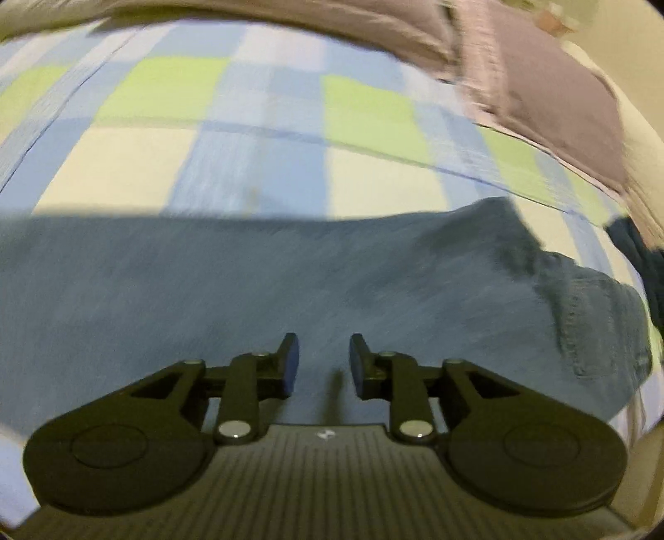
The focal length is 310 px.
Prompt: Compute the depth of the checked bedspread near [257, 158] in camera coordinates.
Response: 27.2 cm

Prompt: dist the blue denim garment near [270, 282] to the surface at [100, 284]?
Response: 12.9 cm

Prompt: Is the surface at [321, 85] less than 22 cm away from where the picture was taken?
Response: no

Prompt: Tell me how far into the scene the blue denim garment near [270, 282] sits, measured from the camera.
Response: 21.7 cm

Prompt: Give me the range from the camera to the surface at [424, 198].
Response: 31.0 cm

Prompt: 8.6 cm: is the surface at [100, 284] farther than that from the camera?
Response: yes

